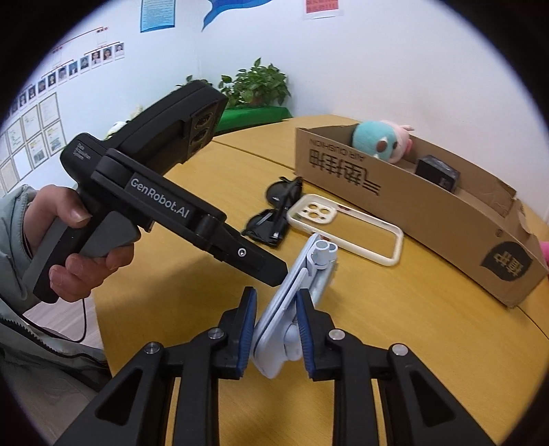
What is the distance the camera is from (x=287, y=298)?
0.12 m

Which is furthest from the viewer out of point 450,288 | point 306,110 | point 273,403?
point 306,110

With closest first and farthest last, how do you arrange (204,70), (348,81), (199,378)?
(199,378) → (348,81) → (204,70)

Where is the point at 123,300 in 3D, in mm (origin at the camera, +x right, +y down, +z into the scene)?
(-169, 70, 182)

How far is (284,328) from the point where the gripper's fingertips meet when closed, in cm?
2.2

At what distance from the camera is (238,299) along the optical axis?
19.1 cm

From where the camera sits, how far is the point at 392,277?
204 mm

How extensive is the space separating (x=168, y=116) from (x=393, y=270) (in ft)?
0.83

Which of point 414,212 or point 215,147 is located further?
point 215,147

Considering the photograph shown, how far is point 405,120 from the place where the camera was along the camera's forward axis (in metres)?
0.76

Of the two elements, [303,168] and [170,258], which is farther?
[303,168]

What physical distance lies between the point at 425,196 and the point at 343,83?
41.59 inches

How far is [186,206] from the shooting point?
0.09 m

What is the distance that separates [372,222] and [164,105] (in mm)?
266

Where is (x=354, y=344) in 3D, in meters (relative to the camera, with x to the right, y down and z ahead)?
(0.030, 0.040, 0.068)

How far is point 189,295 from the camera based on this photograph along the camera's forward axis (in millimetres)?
193

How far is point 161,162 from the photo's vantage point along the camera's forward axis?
0.13 m

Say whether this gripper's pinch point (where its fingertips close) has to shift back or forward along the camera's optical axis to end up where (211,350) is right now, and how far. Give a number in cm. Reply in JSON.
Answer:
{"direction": "back", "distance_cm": 6.2}

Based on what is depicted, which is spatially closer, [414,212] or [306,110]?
[414,212]

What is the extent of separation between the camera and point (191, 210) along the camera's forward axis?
0.09 meters

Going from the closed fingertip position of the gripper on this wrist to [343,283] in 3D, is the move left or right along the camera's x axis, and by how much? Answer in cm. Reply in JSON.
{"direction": "right", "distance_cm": 6.7}

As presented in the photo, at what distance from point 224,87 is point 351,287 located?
154.2 centimetres

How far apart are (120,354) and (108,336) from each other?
0.096ft

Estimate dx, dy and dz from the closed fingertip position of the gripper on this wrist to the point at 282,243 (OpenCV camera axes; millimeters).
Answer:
(6, -29, 119)

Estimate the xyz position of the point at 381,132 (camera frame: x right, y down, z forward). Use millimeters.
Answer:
(215, -213, 352)

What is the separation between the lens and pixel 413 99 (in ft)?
2.18

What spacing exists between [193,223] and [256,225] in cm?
17.1
